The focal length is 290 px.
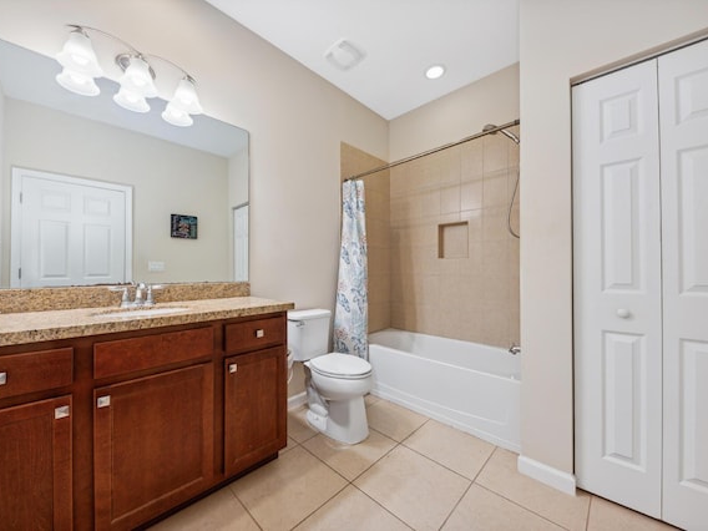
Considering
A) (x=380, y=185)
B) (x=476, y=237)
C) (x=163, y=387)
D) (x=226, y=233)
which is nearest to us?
(x=163, y=387)

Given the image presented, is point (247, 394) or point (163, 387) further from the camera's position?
point (247, 394)

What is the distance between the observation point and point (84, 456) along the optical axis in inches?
39.1

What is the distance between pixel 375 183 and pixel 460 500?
2555 millimetres

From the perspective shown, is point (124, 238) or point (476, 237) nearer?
point (124, 238)

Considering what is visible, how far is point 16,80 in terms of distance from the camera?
1269mm

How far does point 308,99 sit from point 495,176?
1.65 meters

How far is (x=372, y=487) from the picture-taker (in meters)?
1.43

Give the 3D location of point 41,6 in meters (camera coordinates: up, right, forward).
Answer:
(1.18, -1.43, 1.31)

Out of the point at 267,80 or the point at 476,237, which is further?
the point at 476,237

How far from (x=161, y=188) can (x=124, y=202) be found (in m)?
0.21

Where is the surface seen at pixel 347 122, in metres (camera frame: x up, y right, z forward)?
(1.31, -0.07, 2.67)

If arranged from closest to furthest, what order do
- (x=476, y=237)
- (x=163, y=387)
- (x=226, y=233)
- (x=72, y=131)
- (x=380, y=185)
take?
(x=163, y=387) < (x=72, y=131) < (x=226, y=233) < (x=476, y=237) < (x=380, y=185)

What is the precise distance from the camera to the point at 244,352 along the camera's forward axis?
4.64 ft

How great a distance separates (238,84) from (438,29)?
139 cm

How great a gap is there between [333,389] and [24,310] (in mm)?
1518

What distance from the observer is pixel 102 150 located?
1466 millimetres

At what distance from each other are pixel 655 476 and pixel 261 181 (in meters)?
2.58

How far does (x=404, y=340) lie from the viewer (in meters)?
2.93

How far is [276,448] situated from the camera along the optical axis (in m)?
1.55

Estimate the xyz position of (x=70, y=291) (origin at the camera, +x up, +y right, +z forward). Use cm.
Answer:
(-12, -134, 136)

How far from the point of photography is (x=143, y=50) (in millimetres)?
1573

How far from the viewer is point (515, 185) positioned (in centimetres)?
231
